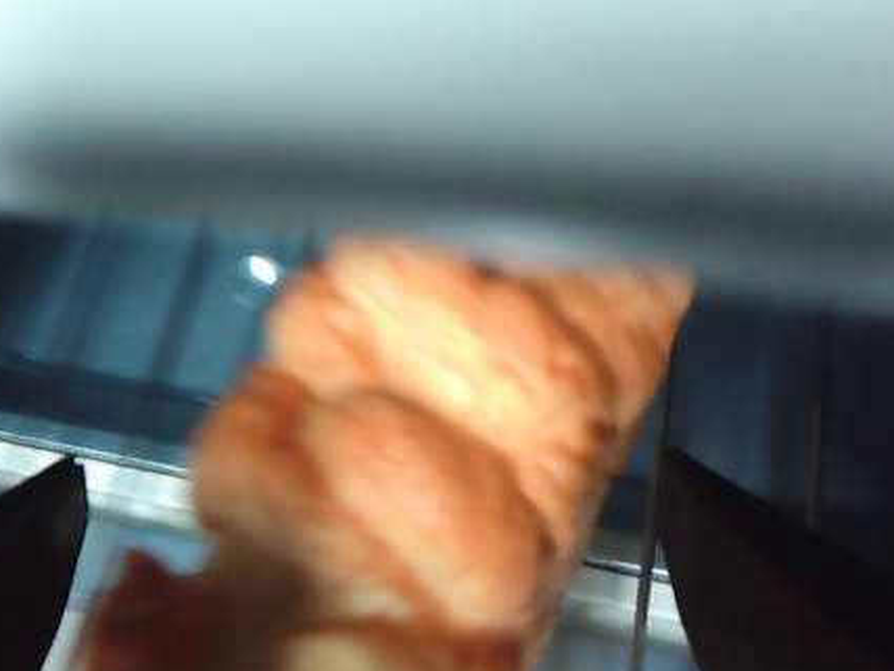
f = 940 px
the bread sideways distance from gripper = right by 0.4 centimetres
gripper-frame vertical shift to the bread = up by 0.3 centimetres
